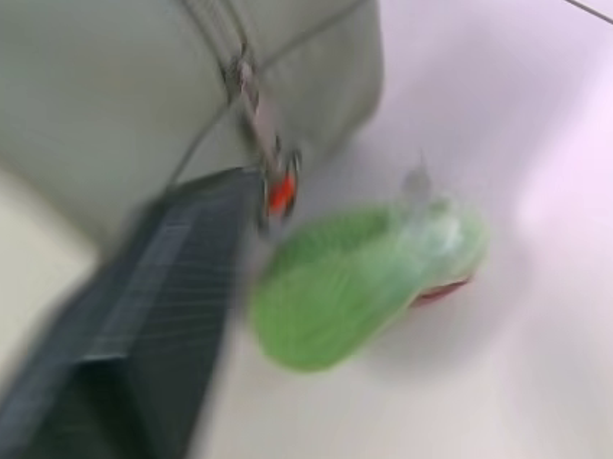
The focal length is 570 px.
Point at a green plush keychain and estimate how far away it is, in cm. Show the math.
Location: (354, 269)
Edge pixels: (329, 218), (393, 318)
Apparent span = sqrt((393 - 329)**2 + (318 - 218)**2) = 119 px
True span ~ 3.2 cm
Depth = focal length * true span / apparent span = 570 * 3.2 / 119 = 15.3 cm
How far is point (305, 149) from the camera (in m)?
0.166
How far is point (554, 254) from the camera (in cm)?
18.4
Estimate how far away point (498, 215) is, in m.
0.194
